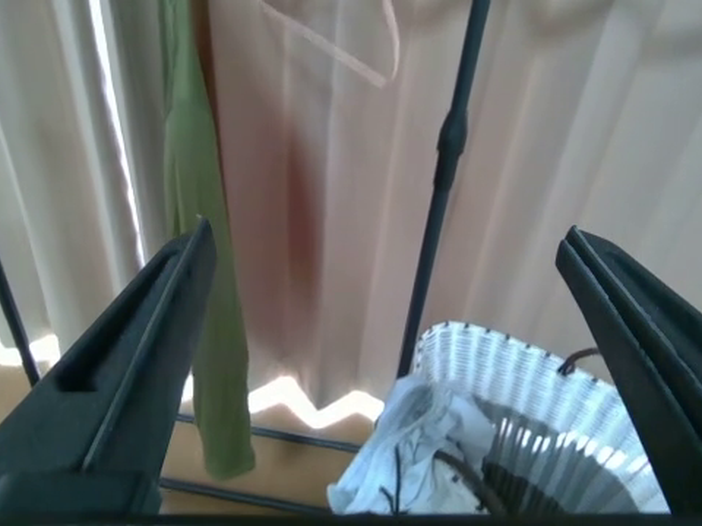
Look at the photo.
Q1. depth from camera for the point at (227, 387)
A1. 71.3 cm

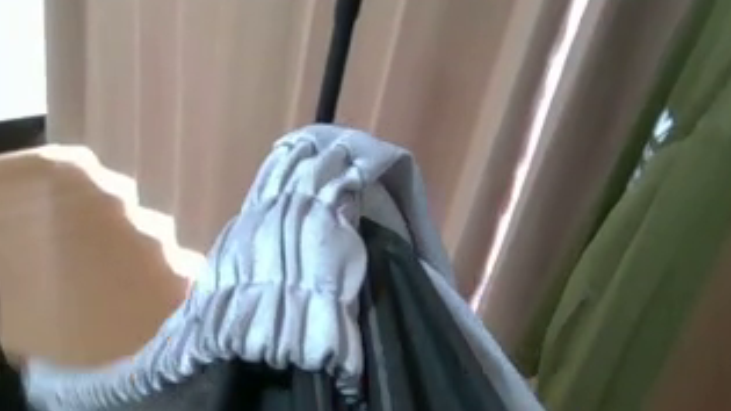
Q2. depth from camera for the point at (170, 63)
A2. 130.5 cm

